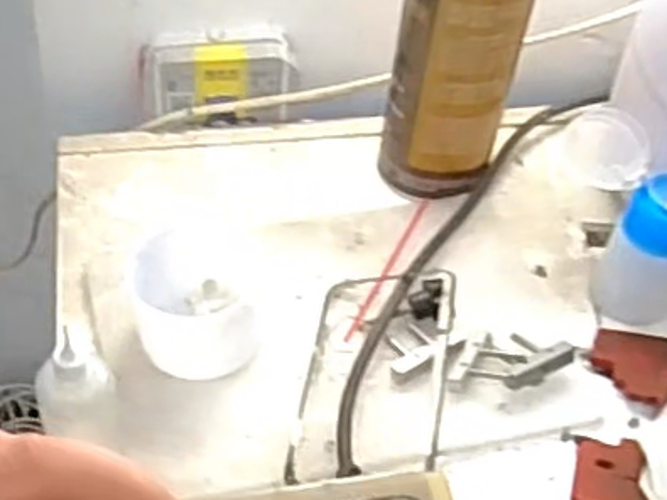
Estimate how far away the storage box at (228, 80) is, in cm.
61.3
